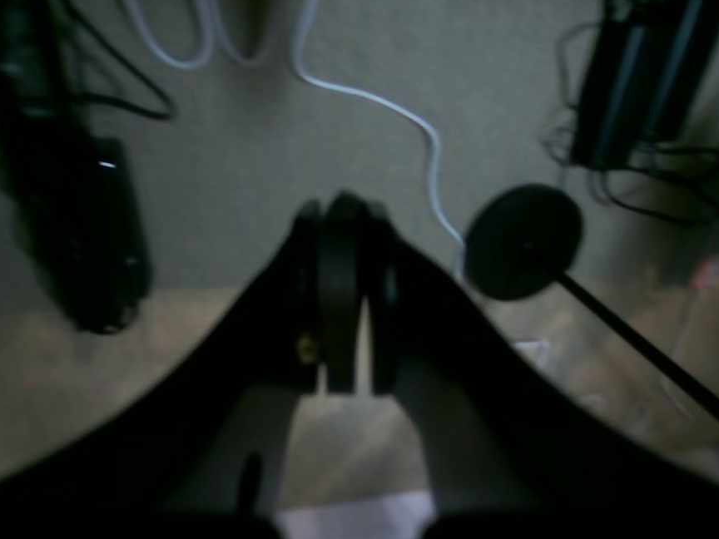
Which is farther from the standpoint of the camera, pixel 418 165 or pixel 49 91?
pixel 418 165

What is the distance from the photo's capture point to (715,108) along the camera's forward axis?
53.3cm

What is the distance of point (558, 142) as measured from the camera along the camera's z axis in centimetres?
51.2

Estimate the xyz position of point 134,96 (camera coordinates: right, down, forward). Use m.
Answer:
(-0.193, -0.148, 0.389)

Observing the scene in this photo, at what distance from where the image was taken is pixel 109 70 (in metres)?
0.374

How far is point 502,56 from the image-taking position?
0.447m

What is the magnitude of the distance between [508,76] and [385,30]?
0.453 ft

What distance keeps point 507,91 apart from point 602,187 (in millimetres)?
188

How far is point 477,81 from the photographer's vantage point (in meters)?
0.455

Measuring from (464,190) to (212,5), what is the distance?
30.7 cm

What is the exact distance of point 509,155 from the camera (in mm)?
506

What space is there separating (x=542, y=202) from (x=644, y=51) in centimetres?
17.9

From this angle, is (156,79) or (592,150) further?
(592,150)

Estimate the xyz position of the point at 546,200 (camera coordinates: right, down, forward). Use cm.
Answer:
(22.4, -8.2, 54.7)

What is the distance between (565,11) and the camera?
43.9 centimetres

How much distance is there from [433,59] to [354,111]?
8.8 cm

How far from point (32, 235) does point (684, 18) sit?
665mm

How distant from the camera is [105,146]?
0.404 meters

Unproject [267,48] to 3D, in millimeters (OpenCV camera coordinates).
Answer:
(-80, -192, 395)

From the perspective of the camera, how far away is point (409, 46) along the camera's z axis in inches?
16.60
